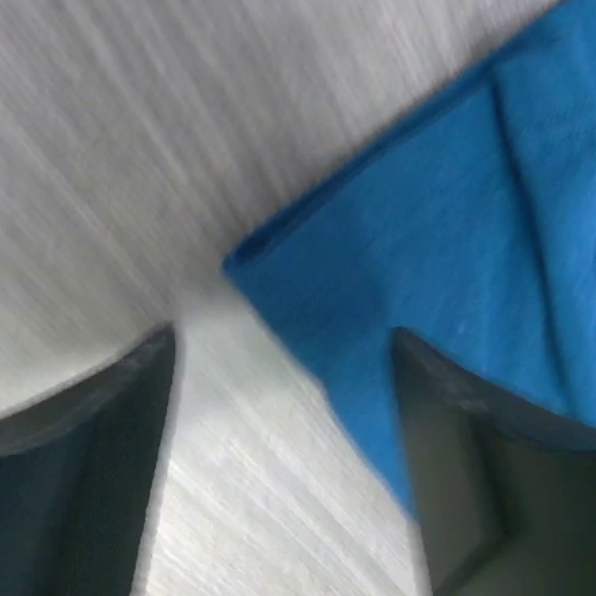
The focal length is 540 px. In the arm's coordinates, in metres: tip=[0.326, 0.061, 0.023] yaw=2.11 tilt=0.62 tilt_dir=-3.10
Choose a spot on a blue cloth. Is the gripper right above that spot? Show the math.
Blue cloth: at (536, 223)
Spot straight below the gripper: (273, 320)
Offset right in the image ≈ 0.090 m
Offset up in the image ≈ 0.024 m
Image right, in the arm's axes = (cos(yaw), sin(yaw)) = (cos(2.11), sin(2.11)) = (-0.513, 0.858)
Image up, in the arm's axes = (-sin(yaw), cos(yaw)) = (-0.858, -0.513)
Move = offset right · image right + offset up · image up = 0.090 · (-0.513, 0.858) + 0.024 · (-0.858, -0.513) = (-0.067, 0.065) m
Goal = tip + move = (0.326, 0.061) + (-0.067, 0.065) = (0.259, 0.126) m
Length of the move = √((-0.067)² + 0.065²) = 0.093 m
Lined up (within 0.02 m)? 0.093 ≥ 0.02, so no
